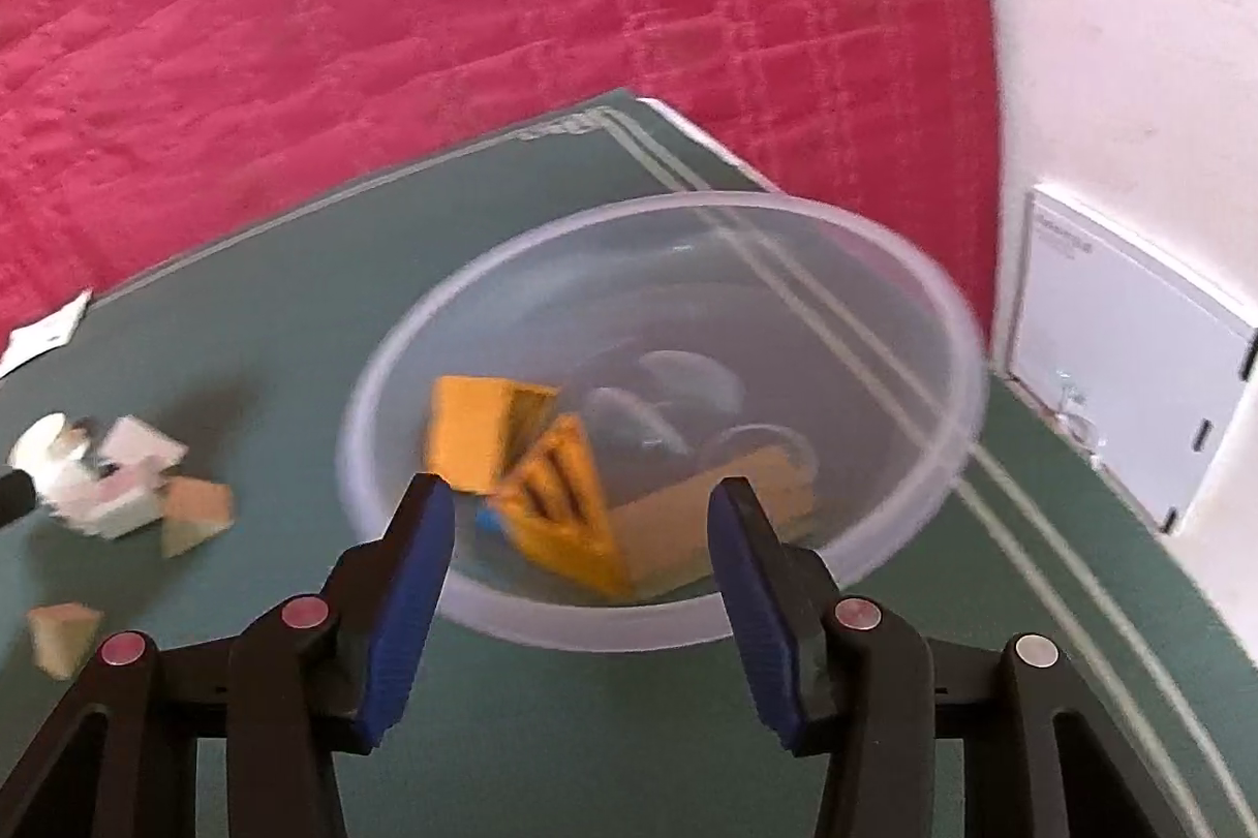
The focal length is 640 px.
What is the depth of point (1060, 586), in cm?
13.3
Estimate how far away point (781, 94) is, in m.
0.627
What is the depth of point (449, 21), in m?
0.549
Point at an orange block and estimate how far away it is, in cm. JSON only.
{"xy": [478, 436], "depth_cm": 22.5}
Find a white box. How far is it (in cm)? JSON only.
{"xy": [1122, 367], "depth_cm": 59.6}
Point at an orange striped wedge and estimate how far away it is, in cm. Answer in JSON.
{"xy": [565, 502], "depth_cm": 17.6}
